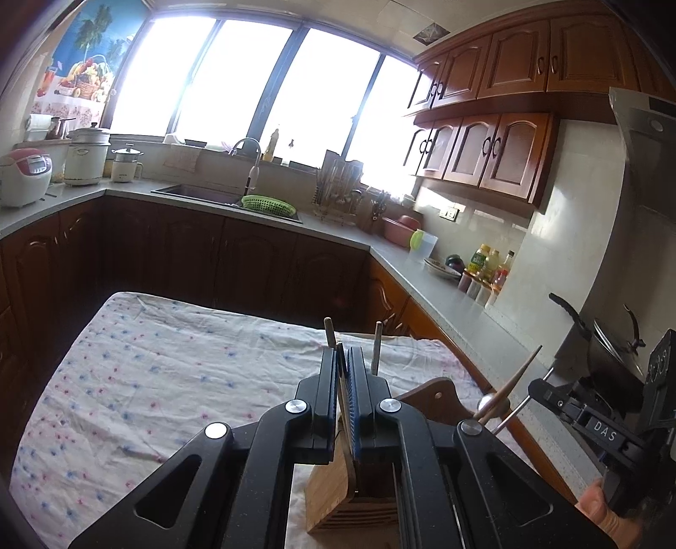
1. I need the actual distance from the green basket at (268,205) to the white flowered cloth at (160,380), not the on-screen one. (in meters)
1.05
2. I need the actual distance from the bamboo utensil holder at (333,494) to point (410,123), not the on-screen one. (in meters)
2.07
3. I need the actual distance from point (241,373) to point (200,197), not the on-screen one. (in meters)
1.24
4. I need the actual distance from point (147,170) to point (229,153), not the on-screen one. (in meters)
0.60
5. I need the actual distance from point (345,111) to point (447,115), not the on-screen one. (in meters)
0.76
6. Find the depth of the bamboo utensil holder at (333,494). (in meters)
0.14
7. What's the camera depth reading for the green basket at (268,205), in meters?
1.18
